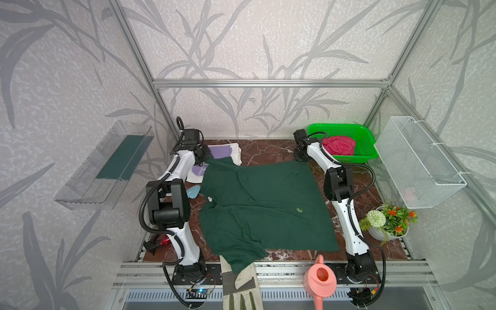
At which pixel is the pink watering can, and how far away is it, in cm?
(319, 280), 63.5 cm
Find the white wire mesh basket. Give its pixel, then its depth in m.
(432, 181), 0.612 m
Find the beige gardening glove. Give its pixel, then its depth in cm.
(241, 290), 71.1 cm
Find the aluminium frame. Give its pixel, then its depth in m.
(397, 274), 0.766 m
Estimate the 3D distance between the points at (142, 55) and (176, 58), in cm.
14.7
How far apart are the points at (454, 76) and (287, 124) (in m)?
0.749
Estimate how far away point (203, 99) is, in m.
1.063
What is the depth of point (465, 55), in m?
0.643
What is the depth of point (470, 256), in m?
0.621
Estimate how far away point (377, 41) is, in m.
0.849
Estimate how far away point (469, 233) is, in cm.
62.4
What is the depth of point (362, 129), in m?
1.178
